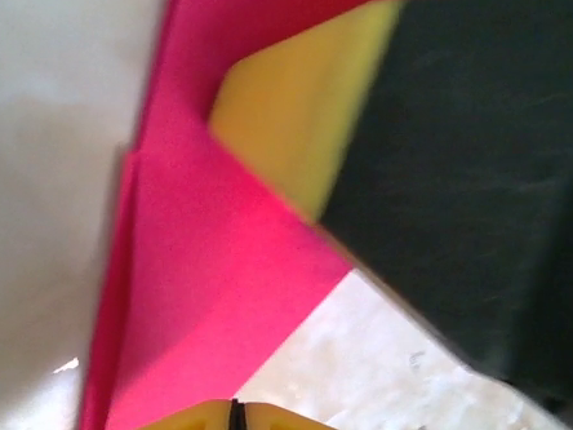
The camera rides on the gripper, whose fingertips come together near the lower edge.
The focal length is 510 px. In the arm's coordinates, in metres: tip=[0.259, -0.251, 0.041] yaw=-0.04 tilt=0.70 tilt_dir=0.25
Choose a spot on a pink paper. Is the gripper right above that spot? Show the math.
Pink paper: pixel (216, 271)
Spot straight below the gripper: (157, 362)
Error right in the image ≈ 0.016 m
Error up in the image ≈ 0.019 m
Image right, in the arm's axes = (cos(yaw), sin(yaw)) = (cos(-0.04), sin(-0.04)) = (0.999, -0.040)
Image up, in the arm's axes = (-sin(yaw), cos(yaw)) = (0.040, 0.999)
Move = error right * image right + error up * image up = 0.016 * (0.999, -0.040) + 0.019 * (0.040, 0.999) = (0.017, 0.018) m
Goal = tip + move = (0.259, -0.251) + (0.017, 0.018) = (0.276, -0.233) m
Length of the move = sqrt(0.017^2 + 0.018^2) = 0.025 m
Lined up (within 0.02 m)? 0.025 >= 0.02, so no
